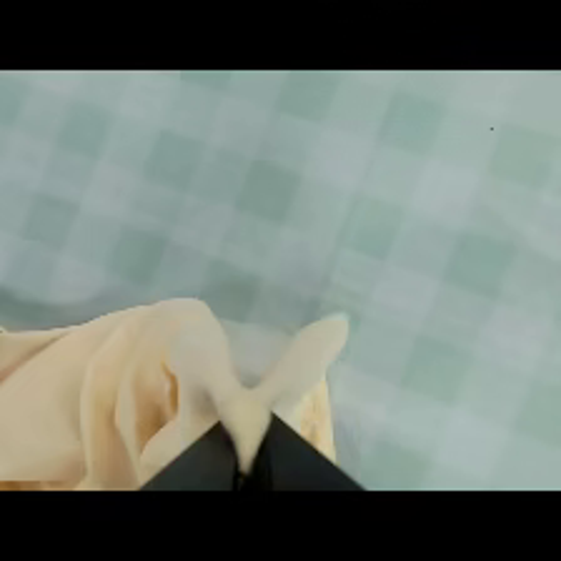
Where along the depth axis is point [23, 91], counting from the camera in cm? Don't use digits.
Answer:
forty-six centimetres
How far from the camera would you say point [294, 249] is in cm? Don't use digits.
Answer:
forty-two centimetres
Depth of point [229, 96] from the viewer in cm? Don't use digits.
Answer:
forty-three centimetres
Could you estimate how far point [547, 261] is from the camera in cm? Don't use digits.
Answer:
thirty-eight centimetres
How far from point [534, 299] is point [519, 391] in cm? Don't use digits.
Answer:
six centimetres
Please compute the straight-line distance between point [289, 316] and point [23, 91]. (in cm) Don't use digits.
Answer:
twenty-eight centimetres
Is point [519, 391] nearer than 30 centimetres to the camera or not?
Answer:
no
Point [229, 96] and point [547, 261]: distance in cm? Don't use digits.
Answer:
twenty-five centimetres
